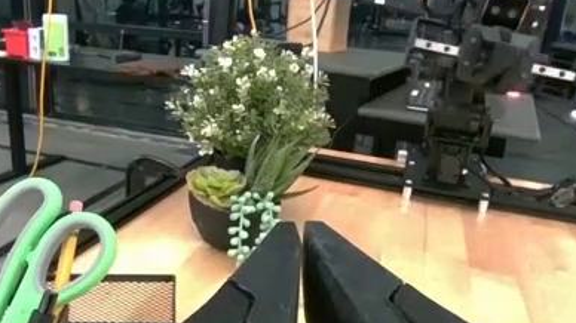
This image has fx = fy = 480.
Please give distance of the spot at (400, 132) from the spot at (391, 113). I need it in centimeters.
4.6
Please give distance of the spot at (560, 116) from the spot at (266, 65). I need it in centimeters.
328.6
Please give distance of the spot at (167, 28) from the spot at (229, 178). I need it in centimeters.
342.0
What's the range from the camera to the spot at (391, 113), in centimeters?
101.4
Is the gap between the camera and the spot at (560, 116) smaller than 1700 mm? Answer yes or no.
no
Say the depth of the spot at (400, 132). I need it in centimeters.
99.9
